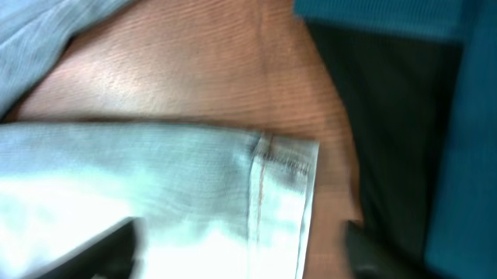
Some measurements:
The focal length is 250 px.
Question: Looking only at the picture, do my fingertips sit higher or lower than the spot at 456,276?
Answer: higher

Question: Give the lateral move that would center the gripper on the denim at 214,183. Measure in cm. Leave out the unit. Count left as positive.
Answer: 2.1

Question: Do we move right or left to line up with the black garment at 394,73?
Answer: right

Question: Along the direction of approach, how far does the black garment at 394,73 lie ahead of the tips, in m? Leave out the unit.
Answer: 0.048

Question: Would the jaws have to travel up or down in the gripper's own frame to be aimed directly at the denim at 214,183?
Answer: down

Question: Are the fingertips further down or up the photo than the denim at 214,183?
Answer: down

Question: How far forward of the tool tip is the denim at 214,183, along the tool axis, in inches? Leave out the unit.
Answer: 2.7

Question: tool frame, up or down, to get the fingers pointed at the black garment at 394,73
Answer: up

